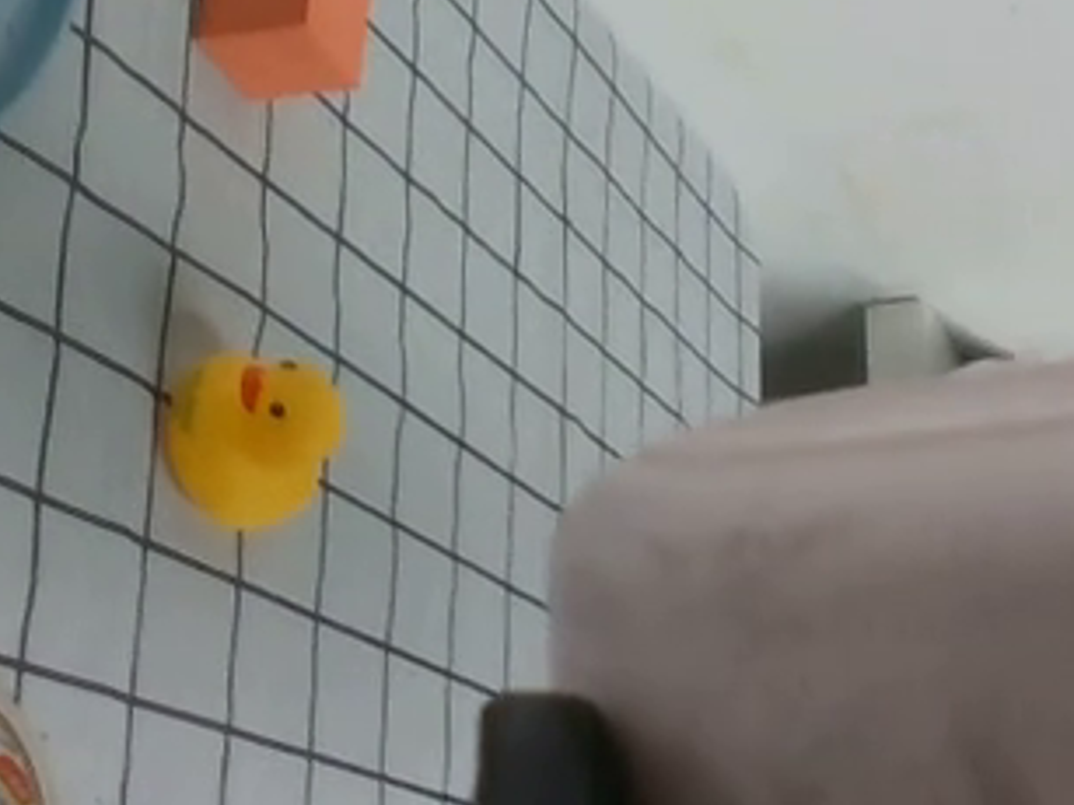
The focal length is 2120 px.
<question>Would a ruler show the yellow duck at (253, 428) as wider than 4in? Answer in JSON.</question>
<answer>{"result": false}</answer>
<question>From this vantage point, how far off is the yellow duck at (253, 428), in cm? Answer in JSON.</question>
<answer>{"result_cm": 54.4}</answer>
